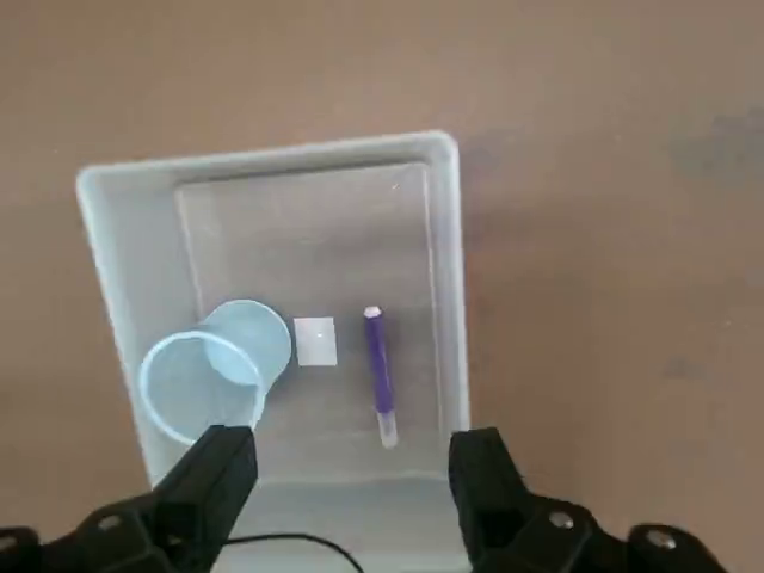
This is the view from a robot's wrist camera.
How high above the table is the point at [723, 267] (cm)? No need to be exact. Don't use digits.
zero centimetres
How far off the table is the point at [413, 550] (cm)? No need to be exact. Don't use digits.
eight centimetres
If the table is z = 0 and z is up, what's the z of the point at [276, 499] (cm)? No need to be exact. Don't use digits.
two centimetres
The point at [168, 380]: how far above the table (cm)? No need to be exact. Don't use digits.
six centimetres
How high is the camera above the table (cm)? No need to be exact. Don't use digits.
thirty-nine centimetres
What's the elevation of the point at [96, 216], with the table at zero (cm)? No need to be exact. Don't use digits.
nine centimetres
